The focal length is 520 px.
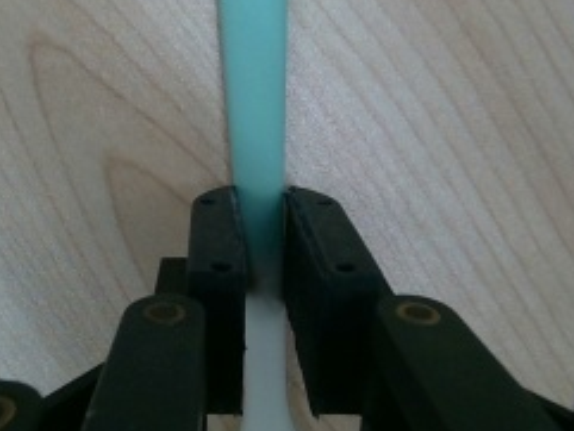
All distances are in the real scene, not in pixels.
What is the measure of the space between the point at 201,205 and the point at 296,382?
0.134 feet

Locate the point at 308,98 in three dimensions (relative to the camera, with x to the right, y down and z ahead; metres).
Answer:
(0.004, -0.024, 0.108)

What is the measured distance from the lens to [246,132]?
0.096 meters

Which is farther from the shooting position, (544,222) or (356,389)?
(544,222)

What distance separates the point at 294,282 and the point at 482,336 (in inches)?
2.25

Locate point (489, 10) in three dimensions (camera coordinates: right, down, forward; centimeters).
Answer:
(4.1, -4.3, 11.2)

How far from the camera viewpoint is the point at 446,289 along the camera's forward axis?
4.75 inches

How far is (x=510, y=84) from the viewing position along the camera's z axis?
11.5cm

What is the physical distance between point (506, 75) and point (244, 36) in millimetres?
59

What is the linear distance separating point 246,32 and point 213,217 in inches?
1.32

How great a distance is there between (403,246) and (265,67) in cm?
5.1

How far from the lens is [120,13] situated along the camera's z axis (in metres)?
0.099

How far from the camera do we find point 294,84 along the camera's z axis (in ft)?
0.353

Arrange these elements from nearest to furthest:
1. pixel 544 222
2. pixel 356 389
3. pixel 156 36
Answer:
pixel 356 389 < pixel 156 36 < pixel 544 222

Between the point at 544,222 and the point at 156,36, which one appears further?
the point at 544,222

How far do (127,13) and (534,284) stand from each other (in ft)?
0.347

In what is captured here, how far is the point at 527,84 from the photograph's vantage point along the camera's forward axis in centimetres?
11.6

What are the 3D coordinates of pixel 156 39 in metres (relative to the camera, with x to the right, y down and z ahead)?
(-0.027, -0.036, 0.101)

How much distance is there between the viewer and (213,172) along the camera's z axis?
103 millimetres

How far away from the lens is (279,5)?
9.5 cm

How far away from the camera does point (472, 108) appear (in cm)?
11.5

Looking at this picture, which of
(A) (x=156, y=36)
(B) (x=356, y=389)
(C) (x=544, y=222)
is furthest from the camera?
(C) (x=544, y=222)

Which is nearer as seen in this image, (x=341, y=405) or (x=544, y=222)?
(x=341, y=405)
